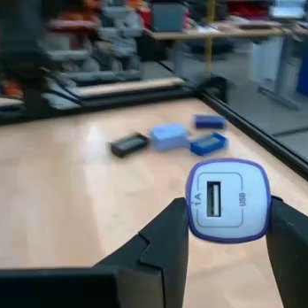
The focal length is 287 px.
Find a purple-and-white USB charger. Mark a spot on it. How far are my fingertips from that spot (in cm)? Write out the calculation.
Where the fingertips would meet: at (225, 209), depth: about 10.9 cm
Purple-and-white USB charger: at (228, 199), depth: about 9.8 cm
Ahead = object depth - fingertip depth = 9.8 - 10.9 = -1.1 cm
Right of the fingertips: about 0.0 cm
Down from the fingertips: about -0.5 cm
Total distance = sqrt(ahead^2 + right^2 + down^2) = sqrt((-1.1)^2 + 0.0^2 + (-0.5)^2) = 1.2 cm
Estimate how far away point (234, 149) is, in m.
0.489
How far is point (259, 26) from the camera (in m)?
2.338
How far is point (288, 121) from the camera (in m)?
2.529
